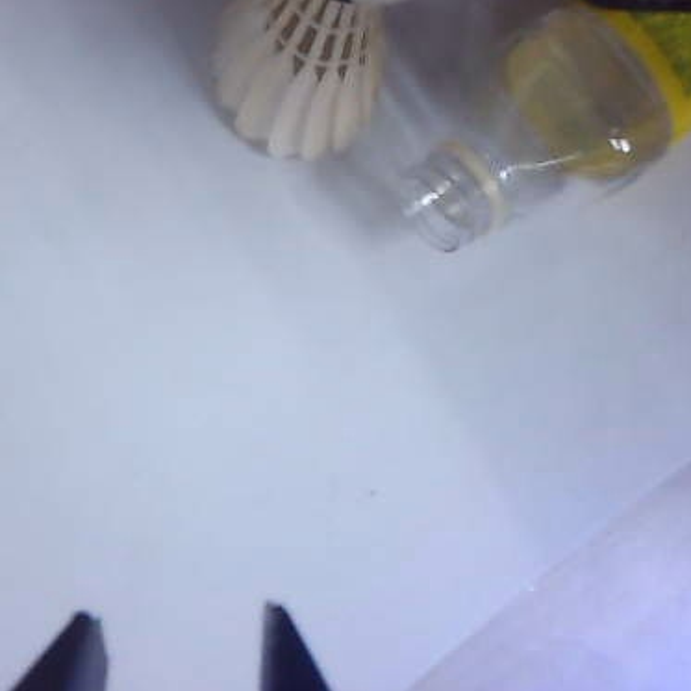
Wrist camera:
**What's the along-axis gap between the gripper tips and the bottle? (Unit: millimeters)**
186

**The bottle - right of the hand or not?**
yes

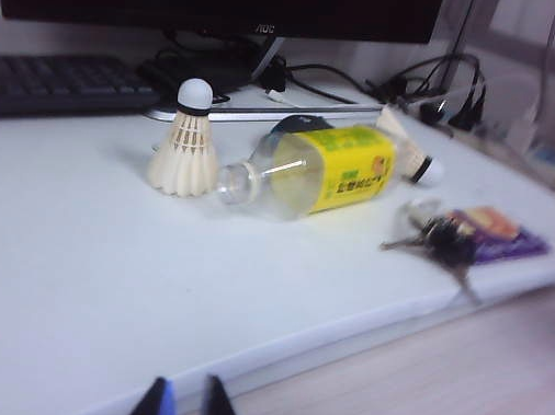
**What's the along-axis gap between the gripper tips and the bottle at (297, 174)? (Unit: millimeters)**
260

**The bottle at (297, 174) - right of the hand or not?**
yes

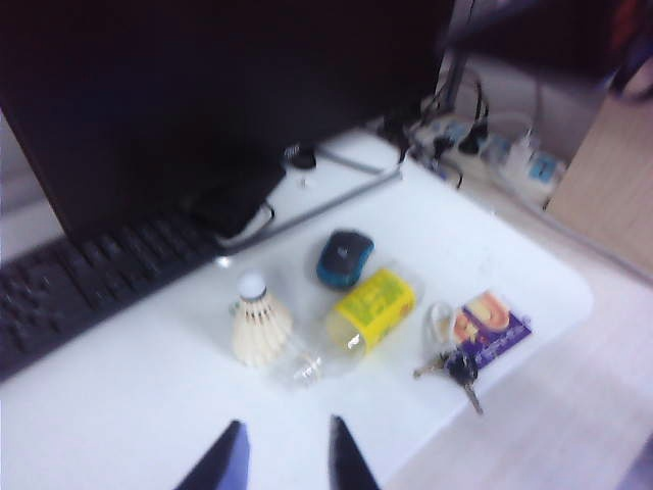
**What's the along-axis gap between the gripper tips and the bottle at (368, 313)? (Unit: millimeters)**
318

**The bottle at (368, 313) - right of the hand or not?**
yes

